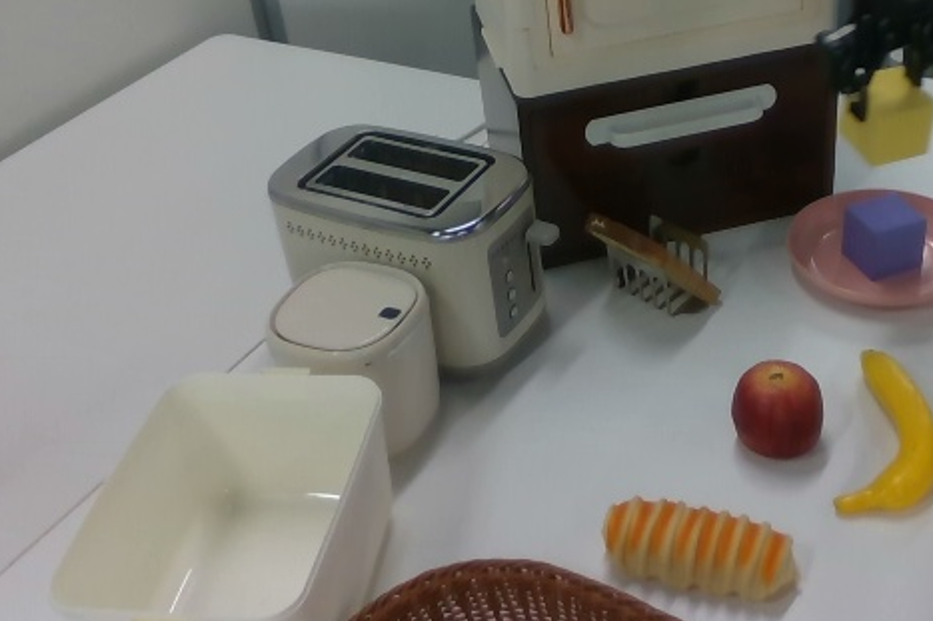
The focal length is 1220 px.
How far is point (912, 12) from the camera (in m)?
1.020
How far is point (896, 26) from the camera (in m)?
1.061
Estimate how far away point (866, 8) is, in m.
1.031
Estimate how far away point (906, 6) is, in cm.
101.5
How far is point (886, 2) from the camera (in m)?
1.016
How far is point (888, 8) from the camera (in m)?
1.019
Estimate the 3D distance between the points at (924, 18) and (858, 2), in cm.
7.3
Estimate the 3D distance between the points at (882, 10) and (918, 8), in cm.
2.9
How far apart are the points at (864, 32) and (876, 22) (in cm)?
1.3
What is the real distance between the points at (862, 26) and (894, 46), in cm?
4.8
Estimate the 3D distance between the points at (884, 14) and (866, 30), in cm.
3.0
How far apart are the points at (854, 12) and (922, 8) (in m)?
0.057
